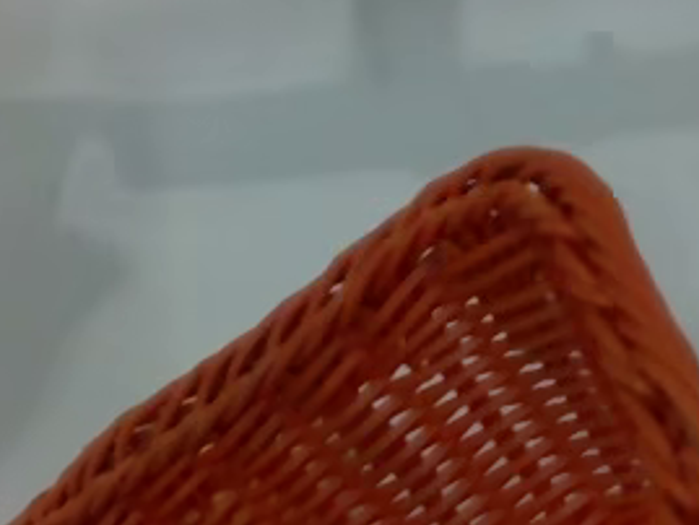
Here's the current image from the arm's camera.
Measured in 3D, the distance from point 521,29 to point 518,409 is twenty-seven centimetres.
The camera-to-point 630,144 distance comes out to fifty-five centimetres.
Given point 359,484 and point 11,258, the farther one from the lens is point 11,258.
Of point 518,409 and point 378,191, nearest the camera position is point 518,409.
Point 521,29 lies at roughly sixty-one centimetres from the camera.
